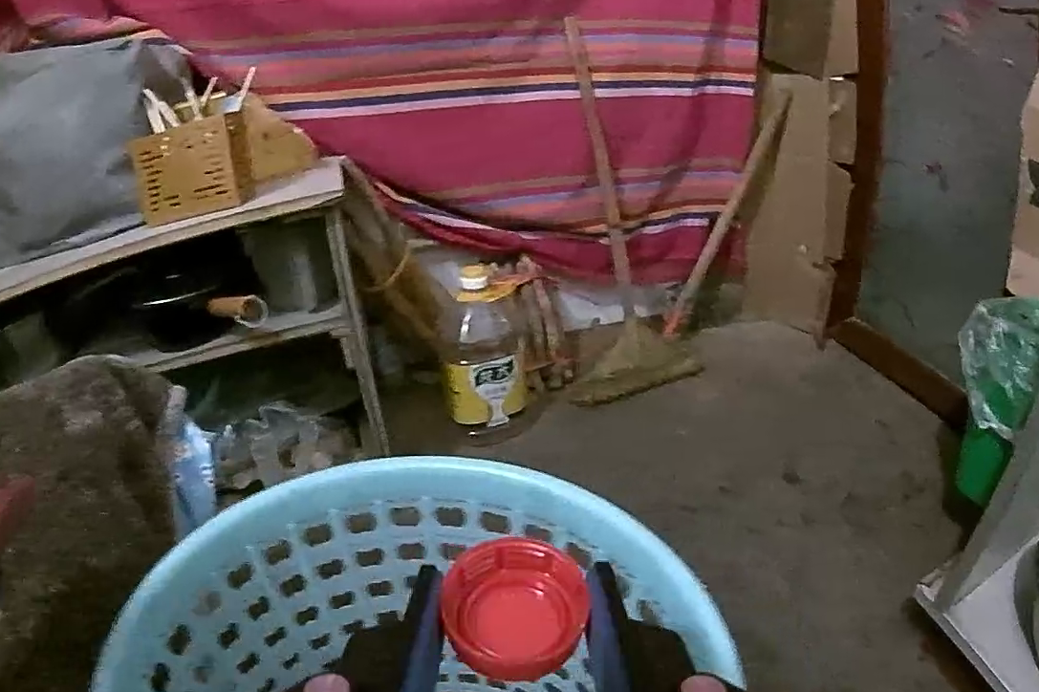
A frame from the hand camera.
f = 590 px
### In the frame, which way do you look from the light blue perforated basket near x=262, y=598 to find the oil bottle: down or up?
up

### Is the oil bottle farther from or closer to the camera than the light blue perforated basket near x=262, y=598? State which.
farther

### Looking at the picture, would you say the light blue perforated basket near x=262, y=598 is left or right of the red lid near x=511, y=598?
left

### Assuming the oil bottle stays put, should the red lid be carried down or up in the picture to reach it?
up

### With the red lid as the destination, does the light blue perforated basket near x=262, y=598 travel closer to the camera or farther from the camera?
closer

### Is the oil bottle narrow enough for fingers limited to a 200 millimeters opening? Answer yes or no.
yes

